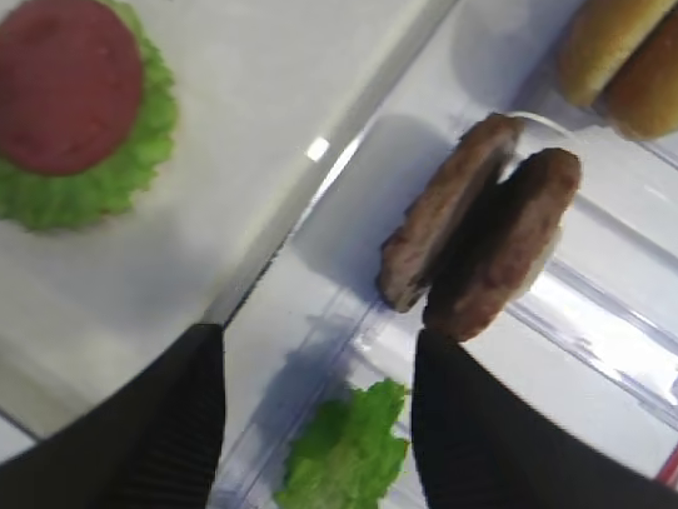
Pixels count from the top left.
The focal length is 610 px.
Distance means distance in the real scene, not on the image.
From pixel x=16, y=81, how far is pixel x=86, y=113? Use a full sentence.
Pixel x=16, y=81 and pixel x=86, y=113 are 4 cm apart.
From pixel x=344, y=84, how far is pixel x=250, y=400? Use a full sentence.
Pixel x=344, y=84 and pixel x=250, y=400 are 17 cm apart.
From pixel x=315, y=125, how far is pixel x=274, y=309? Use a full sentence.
Pixel x=315, y=125 and pixel x=274, y=309 are 10 cm apart.
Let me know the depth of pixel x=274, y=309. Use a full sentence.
The camera depth at pixel x=274, y=309 is 31 cm.
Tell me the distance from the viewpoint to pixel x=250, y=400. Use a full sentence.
Pixel x=250, y=400 has a depth from the camera of 31 cm.
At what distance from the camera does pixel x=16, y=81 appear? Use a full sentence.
The depth of pixel x=16, y=81 is 28 cm.
